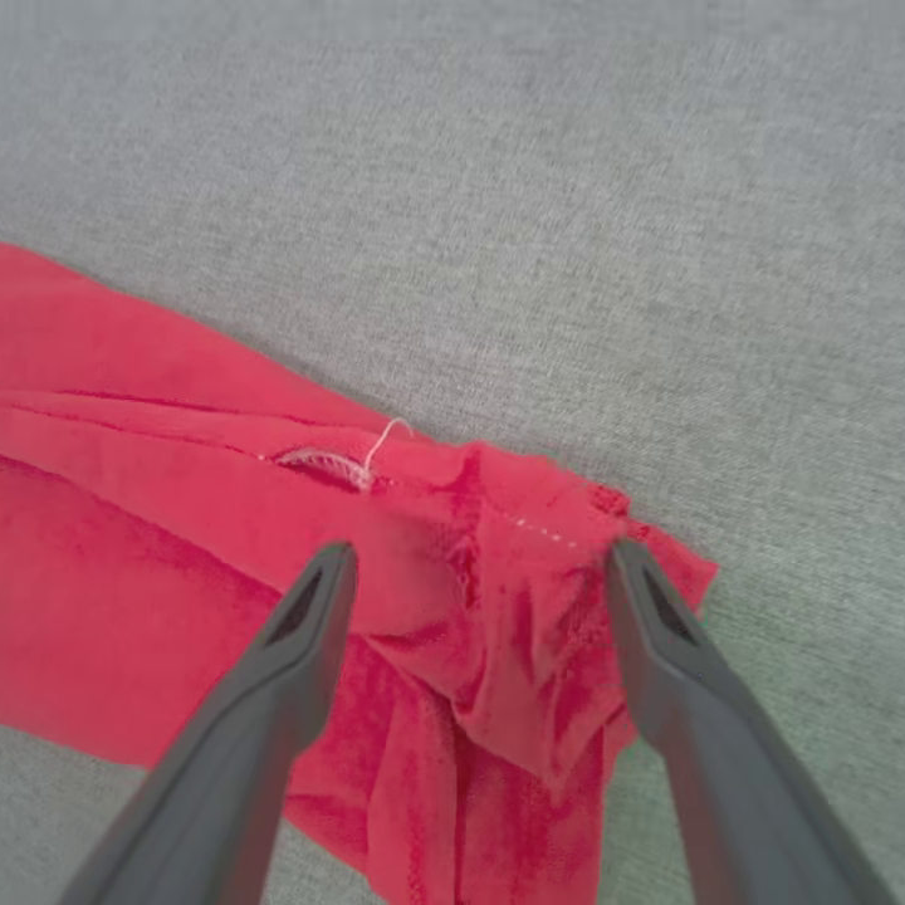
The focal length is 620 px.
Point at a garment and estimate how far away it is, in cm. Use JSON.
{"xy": [5, 479], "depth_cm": 18.2}
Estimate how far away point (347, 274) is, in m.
0.19
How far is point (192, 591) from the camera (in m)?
0.16
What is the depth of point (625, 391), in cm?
15.9
